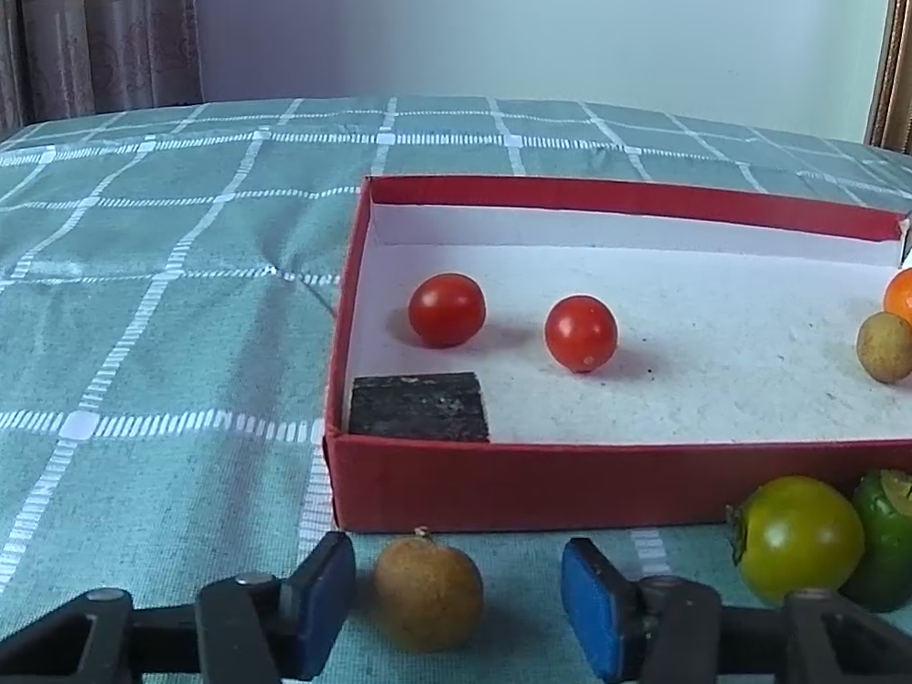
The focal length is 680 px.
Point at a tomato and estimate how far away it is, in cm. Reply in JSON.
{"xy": [447, 307], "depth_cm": 24.4}
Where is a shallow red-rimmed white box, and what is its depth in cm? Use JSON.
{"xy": [733, 381], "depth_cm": 24.6}
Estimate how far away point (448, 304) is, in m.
0.244
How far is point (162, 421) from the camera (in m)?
0.212
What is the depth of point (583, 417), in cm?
22.4
